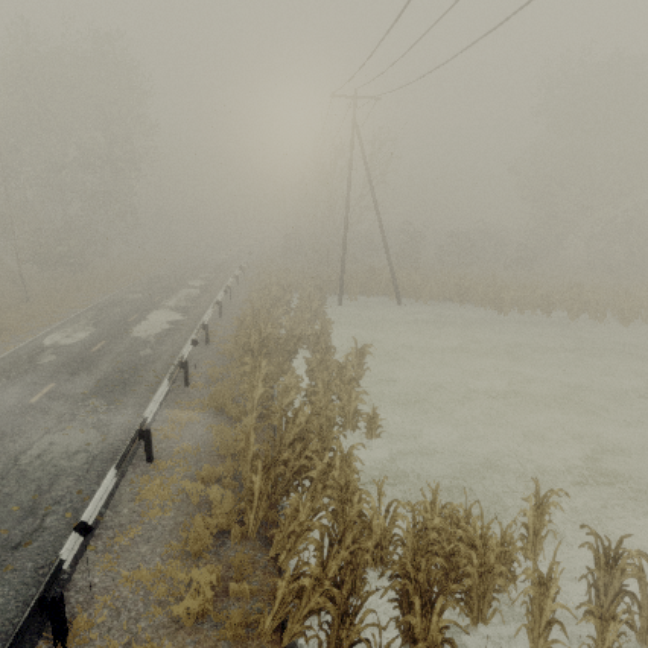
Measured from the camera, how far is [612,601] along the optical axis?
7.76m

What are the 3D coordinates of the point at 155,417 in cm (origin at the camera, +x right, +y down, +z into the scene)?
(-493, 272, 1393)

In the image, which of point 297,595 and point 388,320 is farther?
point 388,320

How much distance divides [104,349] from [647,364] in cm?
2223

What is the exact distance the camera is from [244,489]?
10398 mm

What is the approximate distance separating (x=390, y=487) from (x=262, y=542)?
3.90 m

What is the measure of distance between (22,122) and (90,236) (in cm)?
1059

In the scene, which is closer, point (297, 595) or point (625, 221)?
point (297, 595)

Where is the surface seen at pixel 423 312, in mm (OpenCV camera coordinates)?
(5797, -698, 29311)

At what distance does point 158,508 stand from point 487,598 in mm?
6158

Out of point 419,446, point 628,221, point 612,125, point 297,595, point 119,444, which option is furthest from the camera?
point 612,125

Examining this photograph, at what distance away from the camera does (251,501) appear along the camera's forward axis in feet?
30.8

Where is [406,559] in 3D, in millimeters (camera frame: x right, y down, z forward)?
(1194, 3458, 7360)

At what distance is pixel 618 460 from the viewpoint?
1358 centimetres

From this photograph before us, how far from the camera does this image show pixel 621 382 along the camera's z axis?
19.0m

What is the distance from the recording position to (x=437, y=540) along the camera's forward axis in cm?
838

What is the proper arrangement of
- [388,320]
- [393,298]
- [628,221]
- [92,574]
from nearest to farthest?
[92,574], [388,320], [393,298], [628,221]

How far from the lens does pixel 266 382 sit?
661 inches

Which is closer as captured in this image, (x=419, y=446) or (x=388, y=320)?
(x=419, y=446)

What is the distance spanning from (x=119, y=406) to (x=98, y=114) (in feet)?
109

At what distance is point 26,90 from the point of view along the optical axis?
31.6 m
